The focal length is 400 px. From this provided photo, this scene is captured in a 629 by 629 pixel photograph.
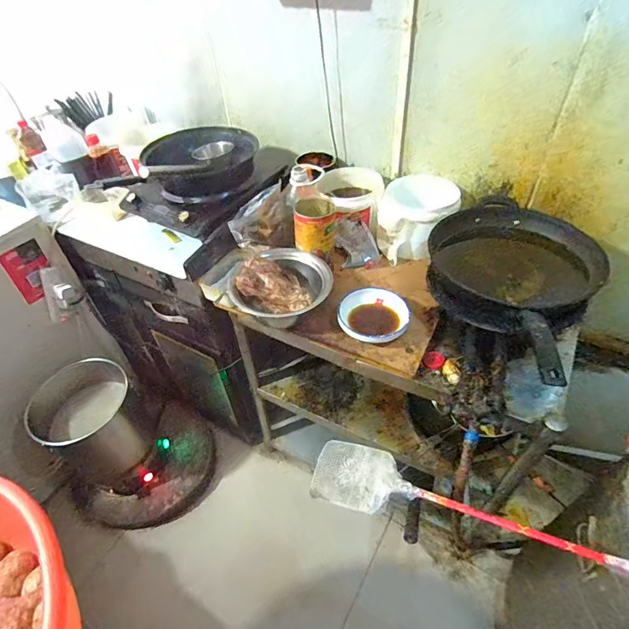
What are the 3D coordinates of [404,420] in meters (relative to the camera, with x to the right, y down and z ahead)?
(0.253, 0.306, 1.131)

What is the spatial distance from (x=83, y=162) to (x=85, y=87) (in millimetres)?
485

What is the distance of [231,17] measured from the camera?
115.7 cm

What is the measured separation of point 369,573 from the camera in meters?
1.34

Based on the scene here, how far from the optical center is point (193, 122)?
143.4 centimetres

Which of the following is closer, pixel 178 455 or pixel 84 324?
pixel 84 324

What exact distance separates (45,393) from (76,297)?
1.088ft

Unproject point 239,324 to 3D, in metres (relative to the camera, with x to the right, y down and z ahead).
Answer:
(-0.214, 0.030, 1.096)

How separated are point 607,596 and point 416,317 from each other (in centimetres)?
60.9

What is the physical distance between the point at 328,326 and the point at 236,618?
3.600 feet

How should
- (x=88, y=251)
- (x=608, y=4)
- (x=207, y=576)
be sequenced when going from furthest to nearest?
1. (x=207, y=576)
2. (x=88, y=251)
3. (x=608, y=4)

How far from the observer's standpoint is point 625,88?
866 millimetres

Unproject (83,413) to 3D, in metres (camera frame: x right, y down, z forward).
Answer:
(-0.804, 0.345, 1.294)

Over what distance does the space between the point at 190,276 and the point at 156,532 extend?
3.287 ft

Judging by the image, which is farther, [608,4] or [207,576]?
[207,576]

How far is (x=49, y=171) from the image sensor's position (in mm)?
1252

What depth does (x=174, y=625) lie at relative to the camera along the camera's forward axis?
4.036 ft

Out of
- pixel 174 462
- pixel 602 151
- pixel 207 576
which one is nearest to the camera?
pixel 602 151

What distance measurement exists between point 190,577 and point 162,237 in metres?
1.17

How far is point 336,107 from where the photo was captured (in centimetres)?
115.8

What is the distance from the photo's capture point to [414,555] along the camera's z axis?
53.08 inches

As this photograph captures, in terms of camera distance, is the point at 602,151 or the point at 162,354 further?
the point at 162,354

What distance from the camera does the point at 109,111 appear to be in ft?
4.77
